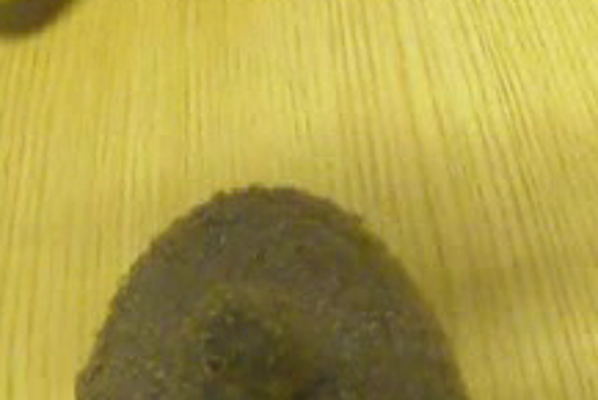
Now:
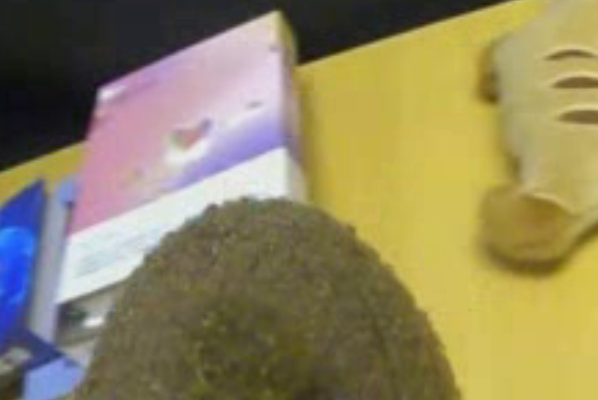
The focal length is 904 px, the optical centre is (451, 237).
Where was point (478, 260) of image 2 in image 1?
out of view
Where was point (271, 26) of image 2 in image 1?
out of view
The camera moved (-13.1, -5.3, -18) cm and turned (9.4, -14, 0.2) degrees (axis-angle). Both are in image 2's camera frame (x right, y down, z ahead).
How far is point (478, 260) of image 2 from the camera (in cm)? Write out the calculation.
Same point in image 1: out of view, so can't triangulate
Depth by eye ≈ 54.4 cm
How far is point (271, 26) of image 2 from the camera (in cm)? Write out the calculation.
Same point in image 1: out of view, so can't triangulate
Depth by eye ≈ 64.3 cm
